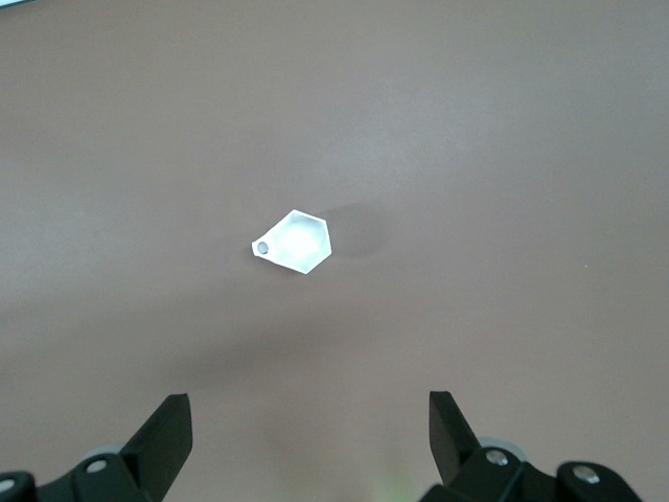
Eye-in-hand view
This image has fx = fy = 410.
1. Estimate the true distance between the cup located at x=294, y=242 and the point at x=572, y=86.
Approx. 47.3 centimetres
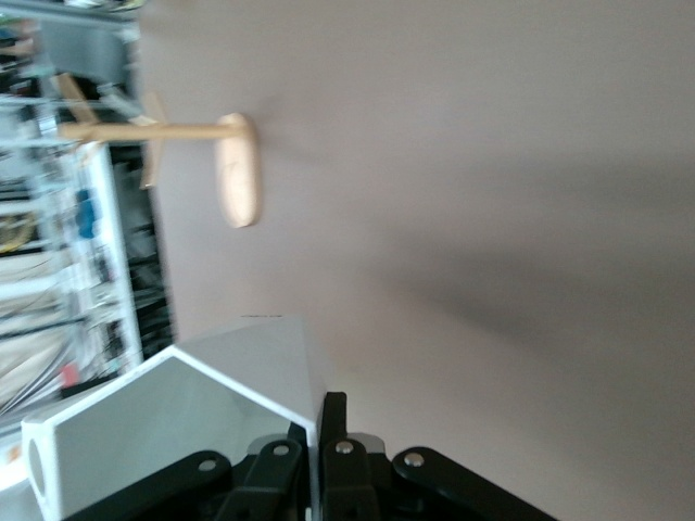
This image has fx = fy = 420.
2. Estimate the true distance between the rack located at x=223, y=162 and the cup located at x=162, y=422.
Approx. 79.3 centimetres
